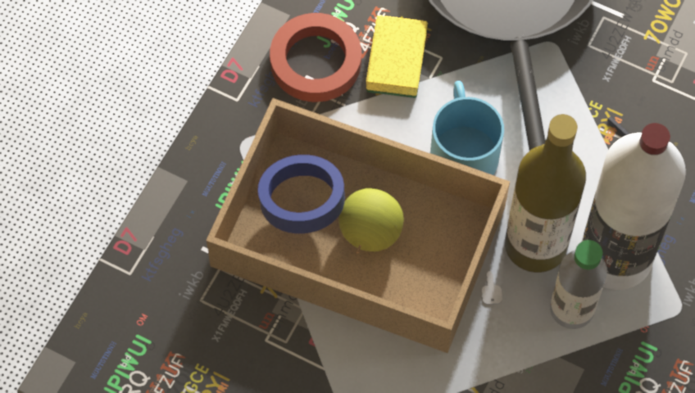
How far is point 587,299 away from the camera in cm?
209.4

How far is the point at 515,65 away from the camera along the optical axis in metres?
2.275

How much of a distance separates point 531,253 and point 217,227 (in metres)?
0.365

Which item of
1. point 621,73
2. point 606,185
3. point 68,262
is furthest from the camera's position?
point 68,262

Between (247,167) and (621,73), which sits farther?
(621,73)

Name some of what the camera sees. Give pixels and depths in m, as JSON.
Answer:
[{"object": "key", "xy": [491, 291], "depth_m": 2.192}]

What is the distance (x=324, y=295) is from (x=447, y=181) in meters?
0.209

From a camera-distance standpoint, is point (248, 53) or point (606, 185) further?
point (248, 53)

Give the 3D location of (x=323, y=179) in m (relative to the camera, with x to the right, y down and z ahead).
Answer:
(-0.029, -0.020, 2.203)

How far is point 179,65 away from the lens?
3.056 m

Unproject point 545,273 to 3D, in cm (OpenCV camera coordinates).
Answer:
(23.5, 9.2, 220.5)

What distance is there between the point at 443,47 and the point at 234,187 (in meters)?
0.351

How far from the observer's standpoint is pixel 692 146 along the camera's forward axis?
2.280 m

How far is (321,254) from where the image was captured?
2.212 metres

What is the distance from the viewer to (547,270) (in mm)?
2205

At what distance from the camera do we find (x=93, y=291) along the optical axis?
86.39 inches

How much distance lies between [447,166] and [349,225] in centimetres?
13.6

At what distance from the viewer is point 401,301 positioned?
86.06 inches
